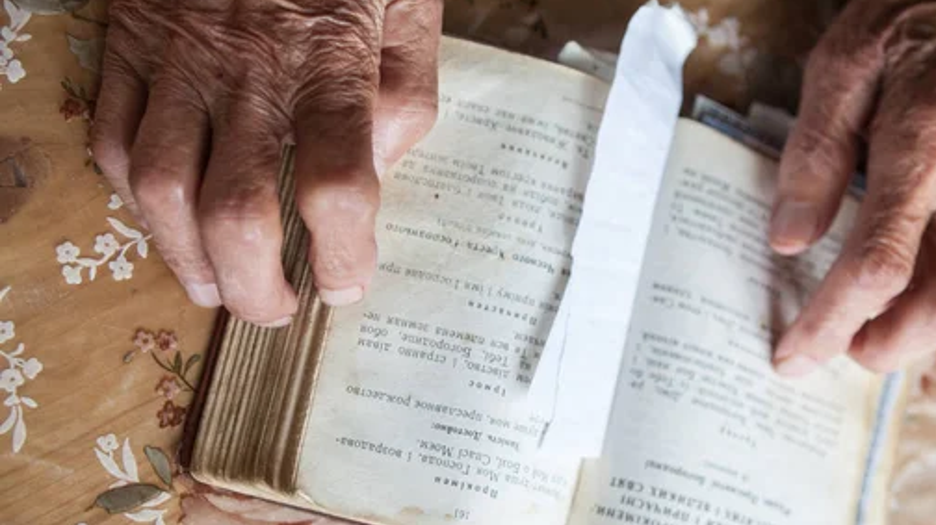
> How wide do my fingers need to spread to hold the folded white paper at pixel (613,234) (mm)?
Close to 18 mm.
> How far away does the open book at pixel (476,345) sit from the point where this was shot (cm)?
Its depth is about 32.4 cm.
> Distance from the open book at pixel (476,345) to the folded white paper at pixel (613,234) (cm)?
approx 5.1 cm
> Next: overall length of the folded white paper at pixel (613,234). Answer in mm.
I'd guess 126 mm.
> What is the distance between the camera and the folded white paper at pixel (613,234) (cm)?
Around 34.2 cm.
